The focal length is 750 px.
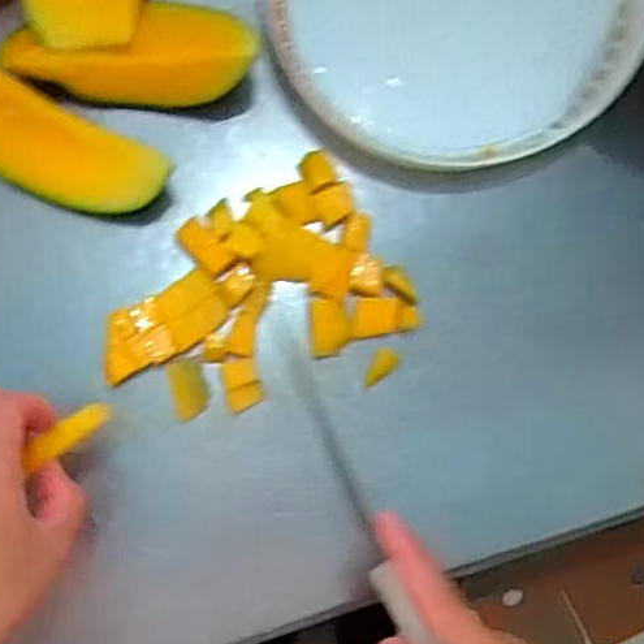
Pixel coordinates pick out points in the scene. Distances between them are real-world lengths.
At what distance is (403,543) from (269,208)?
0.192 metres

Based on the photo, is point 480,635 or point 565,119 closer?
point 480,635

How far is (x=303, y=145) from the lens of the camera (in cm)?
44.9

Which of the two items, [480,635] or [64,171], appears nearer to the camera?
[480,635]

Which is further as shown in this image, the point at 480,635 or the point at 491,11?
the point at 491,11

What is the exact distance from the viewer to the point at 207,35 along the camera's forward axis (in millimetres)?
422

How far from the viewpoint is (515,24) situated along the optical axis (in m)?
0.460

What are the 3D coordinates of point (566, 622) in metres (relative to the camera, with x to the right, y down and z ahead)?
(0.397, 0.496, 1.243)

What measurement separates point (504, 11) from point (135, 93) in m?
0.209

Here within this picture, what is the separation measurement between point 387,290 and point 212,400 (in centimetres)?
11.5

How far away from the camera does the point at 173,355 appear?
0.417 meters

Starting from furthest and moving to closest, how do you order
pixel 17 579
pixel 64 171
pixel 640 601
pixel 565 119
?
pixel 640 601
pixel 565 119
pixel 64 171
pixel 17 579

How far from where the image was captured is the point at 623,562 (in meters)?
1.266

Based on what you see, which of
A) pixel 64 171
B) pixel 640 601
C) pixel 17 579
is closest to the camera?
pixel 17 579

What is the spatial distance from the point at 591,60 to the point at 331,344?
209 mm

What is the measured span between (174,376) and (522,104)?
0.801 ft

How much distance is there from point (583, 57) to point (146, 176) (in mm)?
248

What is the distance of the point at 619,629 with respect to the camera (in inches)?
49.30

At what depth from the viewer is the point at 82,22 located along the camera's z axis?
1.334 ft

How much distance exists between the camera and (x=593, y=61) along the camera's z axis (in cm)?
46.0

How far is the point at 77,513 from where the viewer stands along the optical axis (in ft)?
1.120

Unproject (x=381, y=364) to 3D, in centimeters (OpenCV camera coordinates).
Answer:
(3.2, 2.6, 43.4)

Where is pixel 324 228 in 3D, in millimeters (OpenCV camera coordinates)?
(-1, -51, 438)
